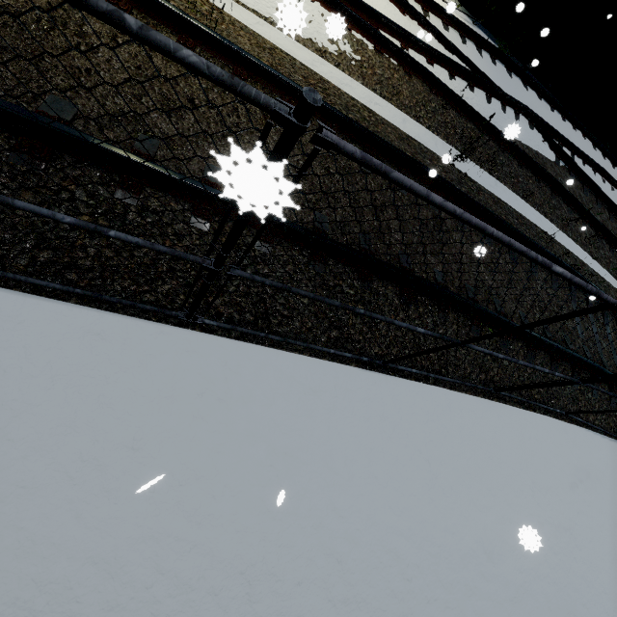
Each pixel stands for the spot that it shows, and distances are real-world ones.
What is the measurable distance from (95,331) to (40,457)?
2.81ft

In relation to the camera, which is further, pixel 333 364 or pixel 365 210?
pixel 365 210

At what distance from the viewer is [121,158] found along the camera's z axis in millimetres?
2480

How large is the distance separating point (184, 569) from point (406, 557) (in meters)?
2.03

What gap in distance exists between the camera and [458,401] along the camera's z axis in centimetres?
399

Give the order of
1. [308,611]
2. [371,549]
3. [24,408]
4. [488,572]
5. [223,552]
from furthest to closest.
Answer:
1. [488,572]
2. [371,549]
3. [308,611]
4. [223,552]
5. [24,408]

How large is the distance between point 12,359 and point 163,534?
1.54 m

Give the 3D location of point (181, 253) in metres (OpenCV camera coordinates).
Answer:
(-0.70, -0.30, 1.69)

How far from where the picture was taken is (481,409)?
4148 mm

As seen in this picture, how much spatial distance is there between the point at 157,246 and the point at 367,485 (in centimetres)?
279

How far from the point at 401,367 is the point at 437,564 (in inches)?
75.8

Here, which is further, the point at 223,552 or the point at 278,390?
the point at 278,390

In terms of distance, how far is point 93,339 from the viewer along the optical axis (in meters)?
2.28

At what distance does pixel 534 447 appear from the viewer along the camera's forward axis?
4449 millimetres

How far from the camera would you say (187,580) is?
208 cm

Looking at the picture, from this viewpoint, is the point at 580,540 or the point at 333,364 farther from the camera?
the point at 580,540

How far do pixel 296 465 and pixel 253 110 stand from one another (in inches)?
153

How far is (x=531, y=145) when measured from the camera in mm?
8492

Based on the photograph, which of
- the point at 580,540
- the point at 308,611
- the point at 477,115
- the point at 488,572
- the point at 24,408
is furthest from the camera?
the point at 477,115

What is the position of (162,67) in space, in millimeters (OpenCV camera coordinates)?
(-1529, -2527, 3229)

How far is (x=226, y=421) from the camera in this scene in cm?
254

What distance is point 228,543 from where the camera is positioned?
2.26 metres

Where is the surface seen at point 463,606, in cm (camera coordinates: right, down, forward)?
(157, 303, 313)
